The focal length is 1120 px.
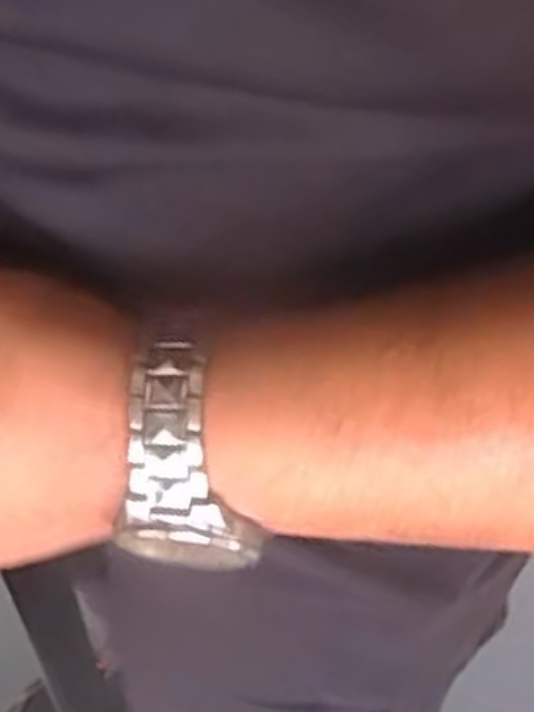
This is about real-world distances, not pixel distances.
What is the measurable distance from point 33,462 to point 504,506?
115mm

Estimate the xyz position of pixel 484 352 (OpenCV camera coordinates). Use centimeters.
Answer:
(4.8, 0.0, 25.5)

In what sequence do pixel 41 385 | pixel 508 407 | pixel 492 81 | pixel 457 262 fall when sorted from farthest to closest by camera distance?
pixel 457 262
pixel 41 385
pixel 508 407
pixel 492 81

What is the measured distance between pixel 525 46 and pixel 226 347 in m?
0.113

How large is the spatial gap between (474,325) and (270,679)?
28.2 cm

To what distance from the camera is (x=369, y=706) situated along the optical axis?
478 millimetres

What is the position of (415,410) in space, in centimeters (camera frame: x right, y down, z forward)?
(3.3, 1.3, 25.7)

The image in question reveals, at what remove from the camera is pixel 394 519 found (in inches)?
10.72

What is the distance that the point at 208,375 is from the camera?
0.275m

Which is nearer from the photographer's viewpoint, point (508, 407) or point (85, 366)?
point (508, 407)

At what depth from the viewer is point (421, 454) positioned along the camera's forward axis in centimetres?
25.9

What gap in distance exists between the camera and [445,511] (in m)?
0.266

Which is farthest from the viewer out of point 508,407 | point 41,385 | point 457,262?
point 457,262

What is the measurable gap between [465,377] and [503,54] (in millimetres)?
82

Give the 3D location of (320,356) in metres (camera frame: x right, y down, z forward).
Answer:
(0.013, 0.001, 0.268)

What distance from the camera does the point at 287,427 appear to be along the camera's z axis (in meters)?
0.266

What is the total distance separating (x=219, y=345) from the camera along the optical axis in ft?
0.911

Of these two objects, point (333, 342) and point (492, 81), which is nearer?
point (492, 81)

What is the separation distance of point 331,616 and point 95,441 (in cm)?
20.9

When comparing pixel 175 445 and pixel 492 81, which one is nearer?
pixel 492 81

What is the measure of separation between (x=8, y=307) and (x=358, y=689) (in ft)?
0.877

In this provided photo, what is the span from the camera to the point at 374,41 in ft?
0.665

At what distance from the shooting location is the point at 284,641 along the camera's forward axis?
47.3cm
